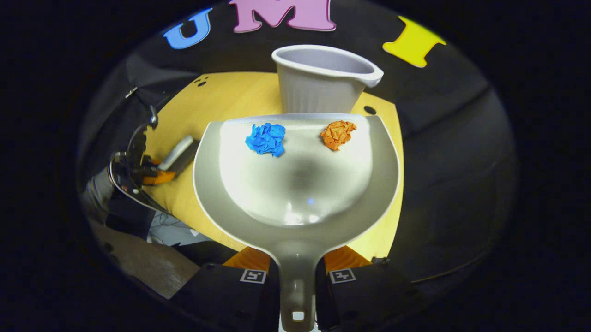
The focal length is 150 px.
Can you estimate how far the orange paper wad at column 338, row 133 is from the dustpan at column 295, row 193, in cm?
9.1
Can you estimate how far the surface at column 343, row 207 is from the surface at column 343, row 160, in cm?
6.1
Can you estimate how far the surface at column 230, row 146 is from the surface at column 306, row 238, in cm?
14.5
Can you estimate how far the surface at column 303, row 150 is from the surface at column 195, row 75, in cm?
62.8
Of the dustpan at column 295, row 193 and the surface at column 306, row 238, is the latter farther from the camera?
no
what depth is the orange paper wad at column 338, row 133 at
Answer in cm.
16.1
